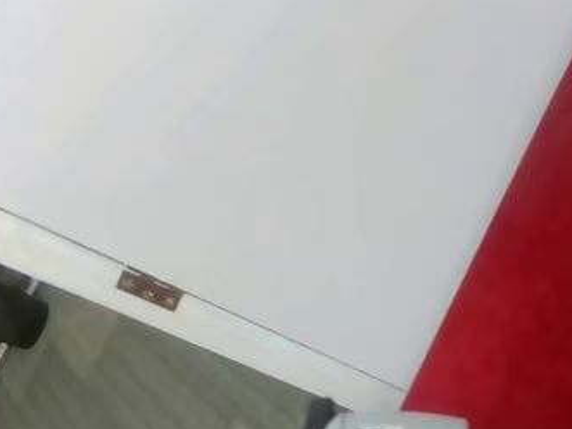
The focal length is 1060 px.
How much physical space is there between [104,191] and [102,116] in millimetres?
44

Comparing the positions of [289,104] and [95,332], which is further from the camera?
[95,332]

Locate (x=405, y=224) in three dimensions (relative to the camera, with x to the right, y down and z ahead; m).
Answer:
(0.082, 0.006, 0.728)

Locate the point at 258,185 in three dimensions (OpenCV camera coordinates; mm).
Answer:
(-17, -18, 679)

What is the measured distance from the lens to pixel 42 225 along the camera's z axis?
0.62m

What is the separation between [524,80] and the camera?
0.72 metres

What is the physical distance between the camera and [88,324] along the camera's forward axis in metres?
2.00

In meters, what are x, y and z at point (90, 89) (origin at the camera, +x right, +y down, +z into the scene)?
(-0.108, -0.069, 0.615)

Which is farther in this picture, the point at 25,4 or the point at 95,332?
the point at 95,332

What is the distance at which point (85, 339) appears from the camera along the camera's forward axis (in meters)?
1.98

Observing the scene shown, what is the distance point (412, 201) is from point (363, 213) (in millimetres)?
36

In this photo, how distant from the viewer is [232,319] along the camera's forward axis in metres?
0.71

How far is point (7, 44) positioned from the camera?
23.25 inches

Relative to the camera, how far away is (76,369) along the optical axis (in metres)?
1.95

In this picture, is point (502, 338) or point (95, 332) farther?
point (95, 332)

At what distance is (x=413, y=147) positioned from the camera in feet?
2.31

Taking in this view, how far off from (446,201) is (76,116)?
0.26m

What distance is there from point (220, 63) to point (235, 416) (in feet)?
2.76

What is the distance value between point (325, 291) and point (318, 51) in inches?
6.66

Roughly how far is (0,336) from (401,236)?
1660 mm

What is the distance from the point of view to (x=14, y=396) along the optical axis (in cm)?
215.3
